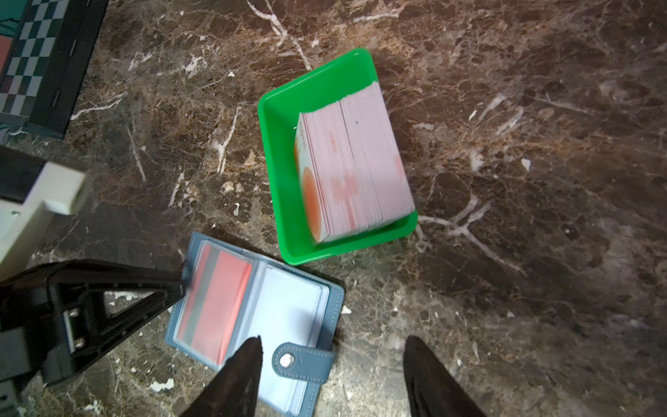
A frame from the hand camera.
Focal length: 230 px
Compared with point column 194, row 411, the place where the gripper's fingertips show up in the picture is higher.
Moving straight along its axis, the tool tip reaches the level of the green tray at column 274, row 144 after 5.1 in.
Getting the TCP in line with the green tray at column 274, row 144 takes 1.8 in left and 2.0 in up.
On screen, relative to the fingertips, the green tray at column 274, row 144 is higher.
